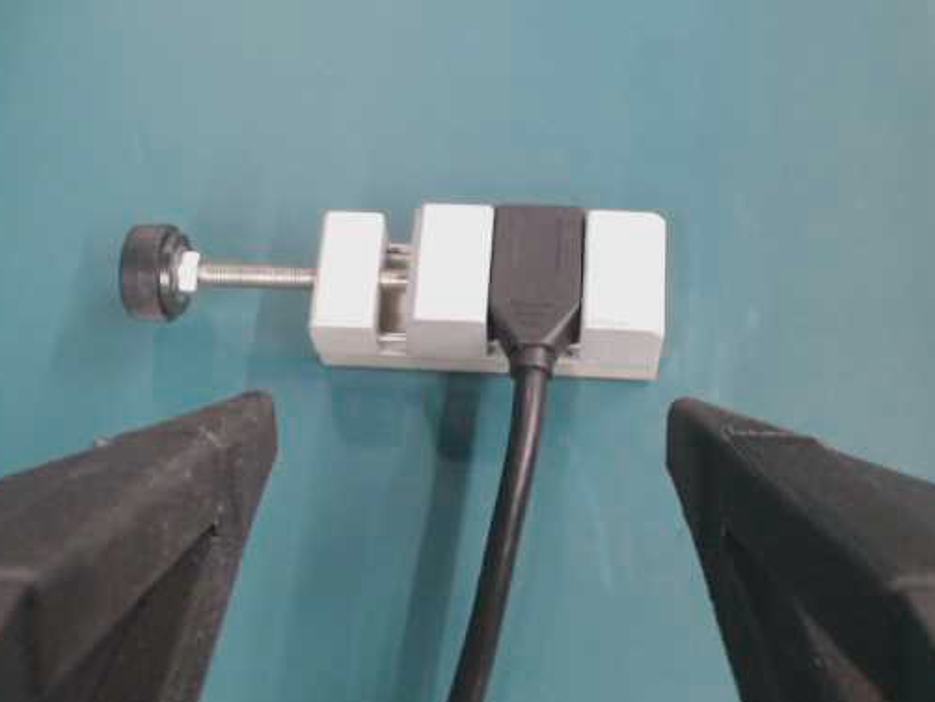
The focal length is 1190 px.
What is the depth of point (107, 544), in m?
0.106
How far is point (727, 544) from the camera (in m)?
0.142
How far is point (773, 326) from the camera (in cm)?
22.8
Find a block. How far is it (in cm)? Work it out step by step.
Position in the image: (619, 283)
Opposite edges: (611, 376), (635, 212)
Size in the image = sqrt((635 - 611)^2 + (376 - 212)^2) = 166 px
Physical size ≈ 3.0 cm
Depth = focal length * physical size / size in the image = 1190 * 3.0 / 166 = 21.5 cm
